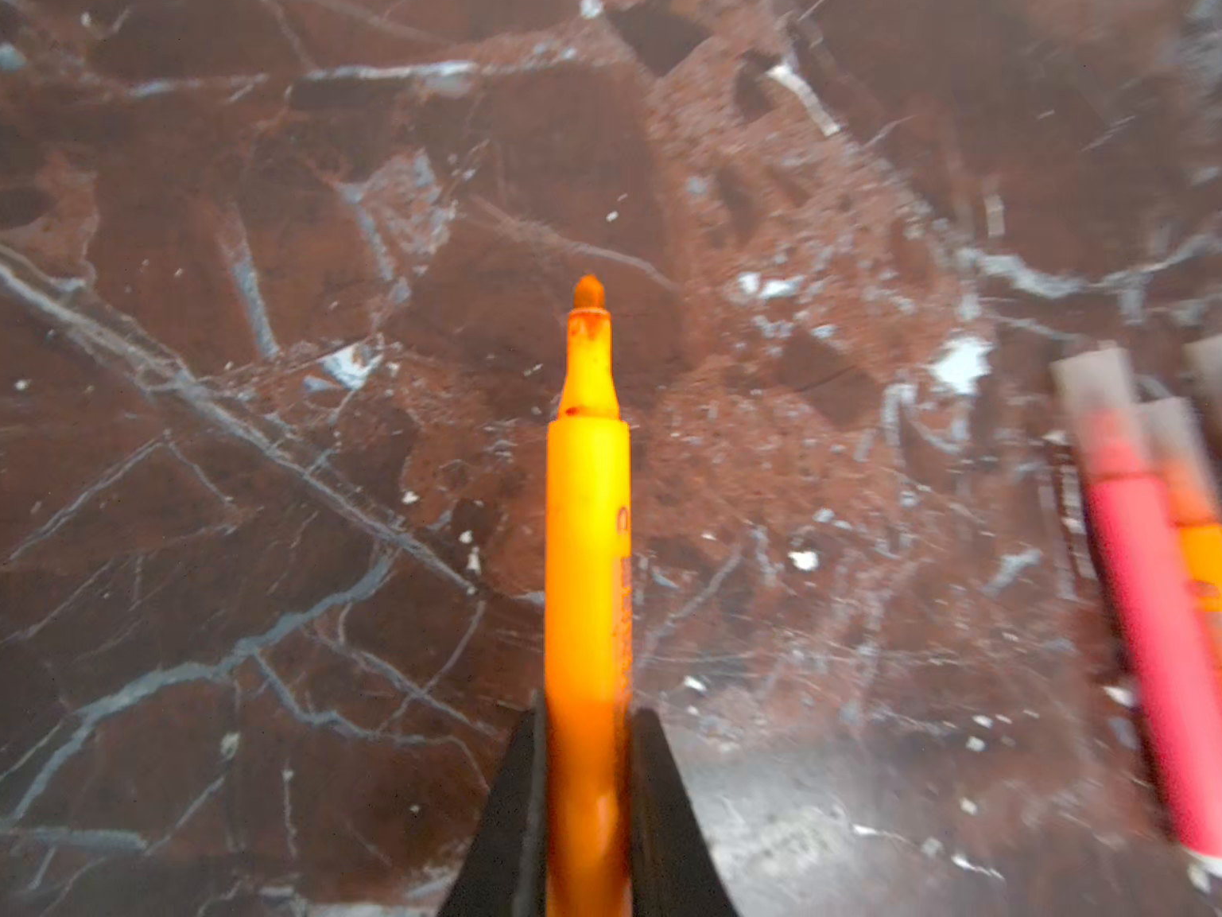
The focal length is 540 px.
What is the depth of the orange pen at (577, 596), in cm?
8.9
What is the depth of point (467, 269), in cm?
13.6
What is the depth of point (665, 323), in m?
0.145
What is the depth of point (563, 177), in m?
0.146
